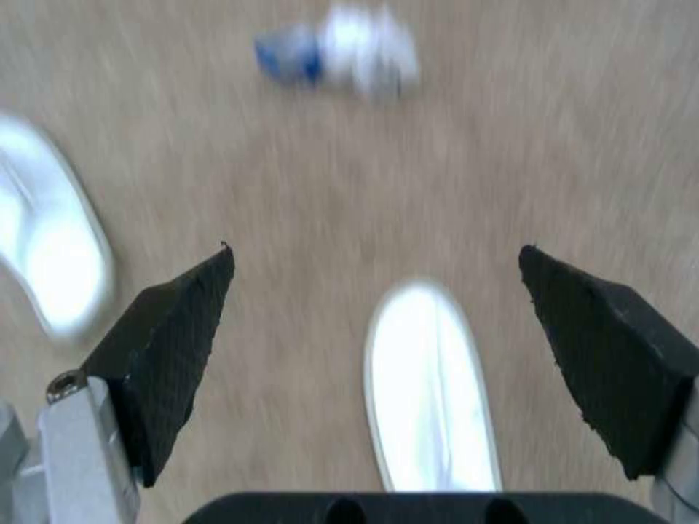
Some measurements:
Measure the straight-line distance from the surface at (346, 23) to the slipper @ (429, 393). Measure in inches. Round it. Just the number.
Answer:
15
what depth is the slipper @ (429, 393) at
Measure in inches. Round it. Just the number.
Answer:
13
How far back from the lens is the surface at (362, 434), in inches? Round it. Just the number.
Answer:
13
